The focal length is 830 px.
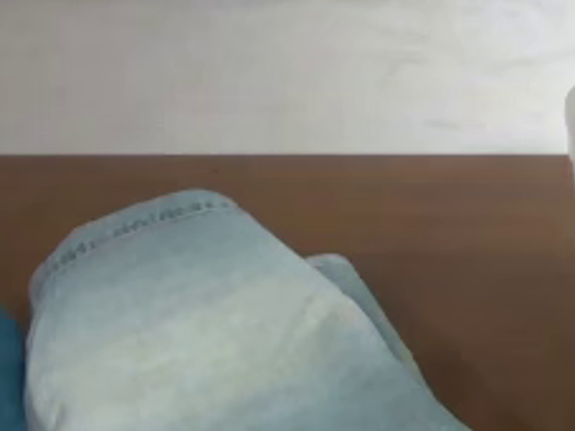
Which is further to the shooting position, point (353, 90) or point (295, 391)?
point (353, 90)

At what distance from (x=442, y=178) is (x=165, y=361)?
11.90 inches

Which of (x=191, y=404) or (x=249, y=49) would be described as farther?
(x=249, y=49)

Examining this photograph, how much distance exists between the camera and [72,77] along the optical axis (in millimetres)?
663

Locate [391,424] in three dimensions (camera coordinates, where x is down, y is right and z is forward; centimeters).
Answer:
(7.2, 3.6, 27.8)

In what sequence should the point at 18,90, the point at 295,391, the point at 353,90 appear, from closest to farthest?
the point at 295,391, the point at 353,90, the point at 18,90

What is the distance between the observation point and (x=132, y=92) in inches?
25.92

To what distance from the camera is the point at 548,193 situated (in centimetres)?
54.9

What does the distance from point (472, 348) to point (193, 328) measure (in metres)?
0.141

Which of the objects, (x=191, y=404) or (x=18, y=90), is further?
(x=18, y=90)

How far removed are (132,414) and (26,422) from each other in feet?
0.149

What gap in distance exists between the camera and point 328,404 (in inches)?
11.71

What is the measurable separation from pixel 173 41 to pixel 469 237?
10.45 inches

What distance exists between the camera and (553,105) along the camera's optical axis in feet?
1.918

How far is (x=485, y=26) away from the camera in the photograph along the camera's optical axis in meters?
0.573

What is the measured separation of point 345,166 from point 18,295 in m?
0.240

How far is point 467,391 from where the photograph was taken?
375mm

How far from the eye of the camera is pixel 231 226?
1.337 feet

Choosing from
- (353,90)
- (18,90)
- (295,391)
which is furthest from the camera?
(18,90)

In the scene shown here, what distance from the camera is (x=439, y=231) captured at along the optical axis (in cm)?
51.9

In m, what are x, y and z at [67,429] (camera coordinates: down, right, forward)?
(0.081, -0.080, 0.324)

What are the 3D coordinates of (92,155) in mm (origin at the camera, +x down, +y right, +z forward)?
(-44, -144, 687)

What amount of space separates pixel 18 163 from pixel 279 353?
1.355 feet
